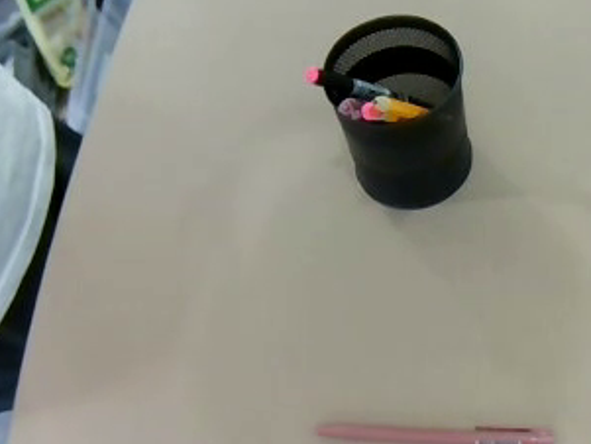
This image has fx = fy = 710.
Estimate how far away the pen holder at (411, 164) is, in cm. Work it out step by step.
Physical size ~ 12.5 cm
Edges: (381, 17), (428, 204)
Apparent size = sqrt((428 - 381)**2 + (204 - 17)**2) = 193 px
Distance from the camera = focal length * physical size / apparent size = 710 * 12.5 / 193 = 46.0 cm
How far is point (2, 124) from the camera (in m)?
0.605
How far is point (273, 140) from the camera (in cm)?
51.8
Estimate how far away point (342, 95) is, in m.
0.421
